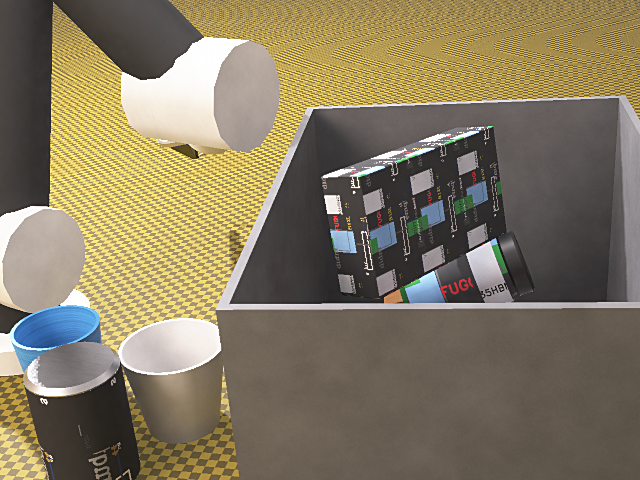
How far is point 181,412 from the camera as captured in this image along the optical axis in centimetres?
77.7

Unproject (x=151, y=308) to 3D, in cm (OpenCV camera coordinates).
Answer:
(-18.5, 7.5, 102.2)

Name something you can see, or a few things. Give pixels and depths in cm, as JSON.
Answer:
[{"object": "box", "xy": [413, 210], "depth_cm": 69.6}, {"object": "jar", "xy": [476, 276], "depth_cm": 77.4}]

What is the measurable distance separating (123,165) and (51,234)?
22.34 inches

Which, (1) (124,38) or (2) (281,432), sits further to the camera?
(1) (124,38)

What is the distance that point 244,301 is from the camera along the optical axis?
59.7cm

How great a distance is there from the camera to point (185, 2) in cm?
269.2

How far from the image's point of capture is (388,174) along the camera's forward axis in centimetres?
67.3

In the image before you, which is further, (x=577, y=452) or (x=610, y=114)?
(x=610, y=114)

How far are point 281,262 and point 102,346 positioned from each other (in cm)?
15.9

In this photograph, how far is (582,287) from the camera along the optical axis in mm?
948

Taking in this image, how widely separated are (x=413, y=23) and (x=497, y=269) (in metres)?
1.543

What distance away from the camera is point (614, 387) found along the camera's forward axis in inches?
21.27

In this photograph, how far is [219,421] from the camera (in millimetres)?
822

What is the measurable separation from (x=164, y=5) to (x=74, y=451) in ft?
1.348

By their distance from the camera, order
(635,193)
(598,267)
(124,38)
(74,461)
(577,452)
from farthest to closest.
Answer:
1. (598,267)
2. (124,38)
3. (635,193)
4. (74,461)
5. (577,452)

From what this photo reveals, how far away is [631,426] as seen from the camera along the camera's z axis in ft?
1.805

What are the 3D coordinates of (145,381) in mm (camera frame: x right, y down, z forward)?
(-143, 116, 760)
